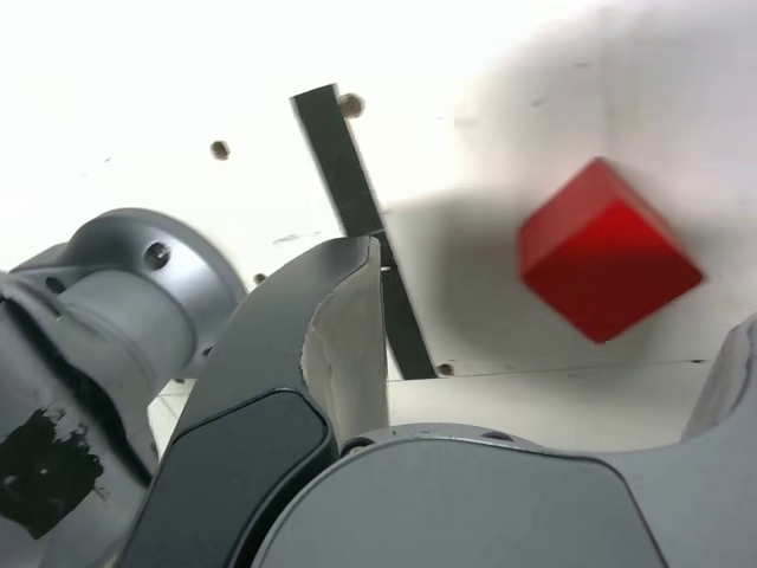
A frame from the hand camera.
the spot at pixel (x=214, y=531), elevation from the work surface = 6.0 inches
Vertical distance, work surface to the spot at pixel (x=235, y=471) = 5.7 inches
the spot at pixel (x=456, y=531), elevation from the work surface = 5.9 inches
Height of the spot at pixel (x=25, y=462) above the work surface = 4.4 inches
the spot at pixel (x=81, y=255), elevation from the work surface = 0.8 inches
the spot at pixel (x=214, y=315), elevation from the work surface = 0.6 inches
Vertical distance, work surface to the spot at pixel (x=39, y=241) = 0.0 inches
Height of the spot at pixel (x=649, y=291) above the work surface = 1.6 inches
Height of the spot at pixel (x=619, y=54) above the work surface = 0.0 inches
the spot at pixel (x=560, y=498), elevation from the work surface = 5.7 inches
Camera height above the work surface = 7.0 inches
